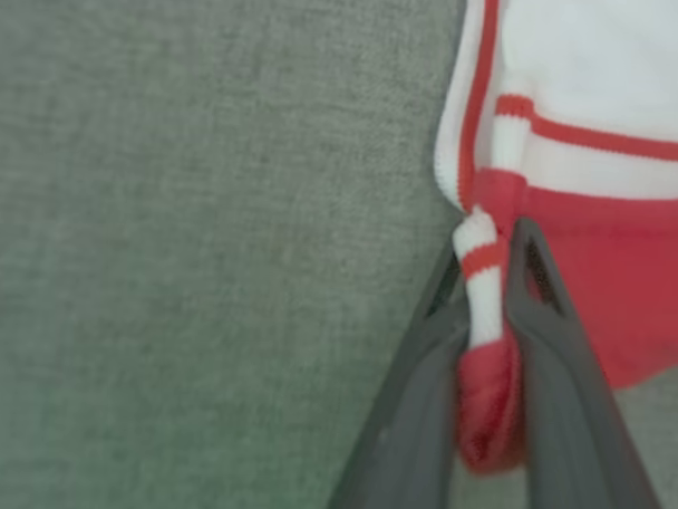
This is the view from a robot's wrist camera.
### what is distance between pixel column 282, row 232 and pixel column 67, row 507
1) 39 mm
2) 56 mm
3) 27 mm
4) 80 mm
2) 56 mm

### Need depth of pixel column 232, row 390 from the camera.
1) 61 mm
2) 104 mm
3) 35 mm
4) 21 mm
2) 104 mm

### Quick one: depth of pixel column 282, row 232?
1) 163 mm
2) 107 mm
2) 107 mm

